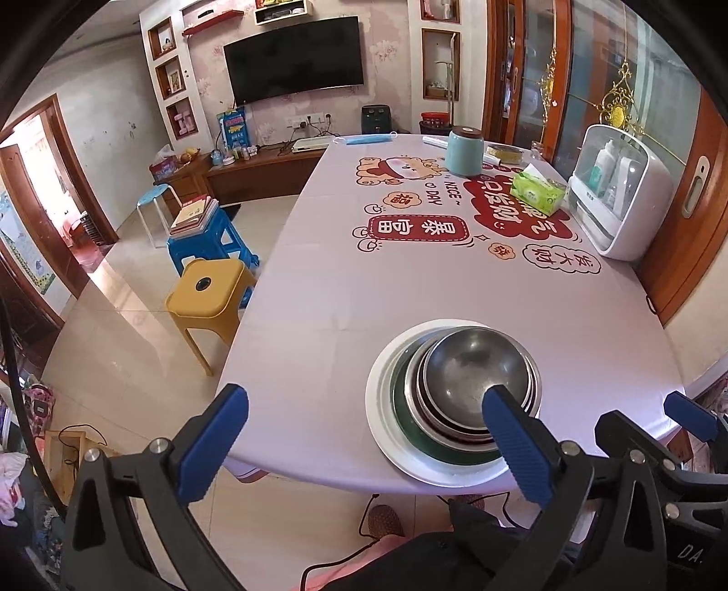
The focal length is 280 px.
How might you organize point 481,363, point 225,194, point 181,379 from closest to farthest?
1. point 481,363
2. point 181,379
3. point 225,194

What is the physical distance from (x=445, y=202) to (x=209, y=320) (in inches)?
32.36

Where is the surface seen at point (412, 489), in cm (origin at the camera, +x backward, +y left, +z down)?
(-27.0, -5.6, 20.8)

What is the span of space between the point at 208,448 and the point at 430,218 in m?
0.59

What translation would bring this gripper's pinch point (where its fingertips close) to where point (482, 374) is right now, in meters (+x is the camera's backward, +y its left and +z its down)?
(-0.125, -0.119, 0.030)

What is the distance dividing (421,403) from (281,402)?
0.19m

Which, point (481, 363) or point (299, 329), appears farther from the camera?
point (299, 329)

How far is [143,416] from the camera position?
1.08 meters

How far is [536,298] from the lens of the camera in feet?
1.39

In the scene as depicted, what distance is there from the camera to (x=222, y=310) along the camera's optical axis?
864 mm

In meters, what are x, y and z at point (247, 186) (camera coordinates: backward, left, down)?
(-2.079, 0.980, -1.039)

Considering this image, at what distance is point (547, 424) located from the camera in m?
0.29

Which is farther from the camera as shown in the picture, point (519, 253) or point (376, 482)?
point (519, 253)

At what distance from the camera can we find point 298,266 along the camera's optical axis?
0.51 meters

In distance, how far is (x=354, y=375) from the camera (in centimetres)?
36.7

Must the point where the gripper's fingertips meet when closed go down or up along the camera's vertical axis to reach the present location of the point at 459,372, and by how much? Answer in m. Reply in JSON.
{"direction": "down", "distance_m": 0.028}

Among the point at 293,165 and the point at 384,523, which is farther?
the point at 293,165

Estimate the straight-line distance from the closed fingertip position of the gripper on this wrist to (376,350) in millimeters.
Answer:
260

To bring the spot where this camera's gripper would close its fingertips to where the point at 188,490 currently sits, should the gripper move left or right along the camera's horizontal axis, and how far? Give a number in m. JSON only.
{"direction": "left", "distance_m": 0.053}

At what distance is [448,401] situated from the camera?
0.24 metres

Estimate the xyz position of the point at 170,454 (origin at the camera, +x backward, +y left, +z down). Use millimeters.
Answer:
(-62, 59, 45)

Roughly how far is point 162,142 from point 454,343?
13.626 feet

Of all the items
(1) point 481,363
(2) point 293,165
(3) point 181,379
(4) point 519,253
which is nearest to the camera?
(1) point 481,363

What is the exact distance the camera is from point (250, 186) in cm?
207.8

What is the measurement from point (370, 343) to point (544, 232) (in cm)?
49.5

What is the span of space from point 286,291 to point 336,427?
0.25 meters

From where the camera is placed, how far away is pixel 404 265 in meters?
0.49
